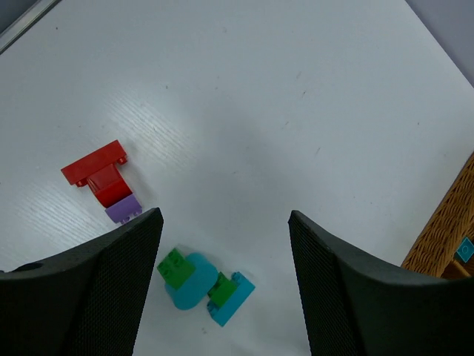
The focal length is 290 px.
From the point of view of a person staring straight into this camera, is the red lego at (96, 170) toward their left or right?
right

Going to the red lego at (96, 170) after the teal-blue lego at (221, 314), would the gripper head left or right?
left

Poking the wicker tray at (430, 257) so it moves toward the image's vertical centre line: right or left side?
right

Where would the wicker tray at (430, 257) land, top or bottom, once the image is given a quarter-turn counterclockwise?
top

